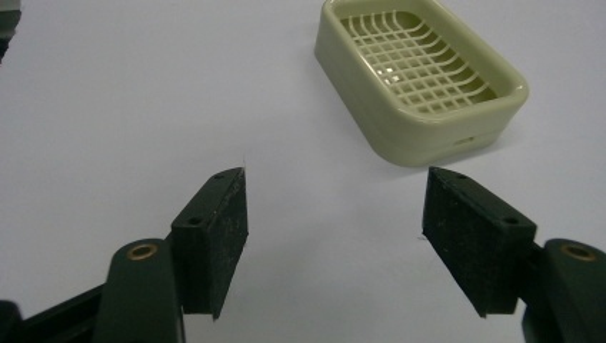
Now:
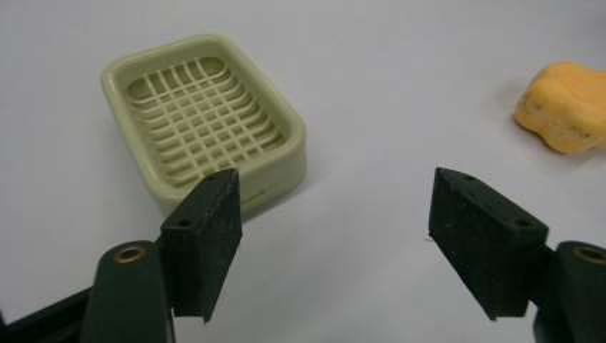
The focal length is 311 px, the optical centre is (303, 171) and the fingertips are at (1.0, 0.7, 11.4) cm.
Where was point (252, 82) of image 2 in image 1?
[459, 38]
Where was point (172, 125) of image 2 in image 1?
[380, 63]
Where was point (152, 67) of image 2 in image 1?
[357, 10]
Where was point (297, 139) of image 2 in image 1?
[517, 97]
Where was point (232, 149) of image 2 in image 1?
[440, 94]
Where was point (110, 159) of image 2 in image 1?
[314, 85]
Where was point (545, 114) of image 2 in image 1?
out of view
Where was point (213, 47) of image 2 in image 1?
[412, 2]
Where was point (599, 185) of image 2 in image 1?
out of view
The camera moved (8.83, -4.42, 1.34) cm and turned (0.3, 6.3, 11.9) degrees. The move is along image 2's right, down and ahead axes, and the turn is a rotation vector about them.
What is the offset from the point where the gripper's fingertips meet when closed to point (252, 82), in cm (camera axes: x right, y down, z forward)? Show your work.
Same point in image 1: (459, 38)
Lens distortion: small
Corrected for the turn = (459, 38) rotated by (-0.3, -6.3, -11.9) degrees = (390, 21)
Disparity in x = 390 - 252 = 138 px
Pixels from centre = 390 - 303 = 87 px
Depth = (focal length * move right - pixels from centre * move ahead) / disparity = (311 * 8.83 - 87 * 1.34) / 138 = (2746.13 - 116.58) / 138 = 2629.55 / 138 = 19.1 cm
Right of the camera = (x - centre x) * depth / focal length = (252 - 303) * 19.1 / 311 = -3.1 cm
Down from the camera = (y - centre y) * depth / focal length = (82 - 171) * 19.1 / 311 = -5.5 cm
Offset = (right, down, depth) - fingertips = (-3.1, -5.5, 19.1) - (1.0, 0.7, 11.4) = (-4.1, -6.2, 7.7) cm
Is that point where the fingertips would close? no
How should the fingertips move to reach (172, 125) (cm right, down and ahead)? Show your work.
Same point in image 1: (380, 63)
Lens distortion: small
Corrected for the turn = (380, 63) rotated by (-0.3, -6.3, -11.9) degrees = (322, 57)
Disparity in x = 322 - 172 = 150 px
Pixels from centre = 322 - 303 = 19 px
Depth = (focal length * move right - pixels from centre * move ahead) / disparity = (311 * 8.83 - 19 * 1.34) / 150 = (2746.13 - 25.46) / 150 = 2720.67 / 150 = 18.1 cm
Right of the camera = (x - centre x) * depth / focal length = (172 - 303) * 18.1 / 311 = -7.6 cm
Down from the camera = (y - centre y) * depth / focal length = (125 - 171) * 18.1 / 311 = -2.7 cm
Offset = (right, down, depth) - fingertips = (-7.6, -2.7, 18.1) - (1.0, 0.7, 11.4) = (-8.6, -3.4, 6.7) cm
Is that point where the fingertips would close? no
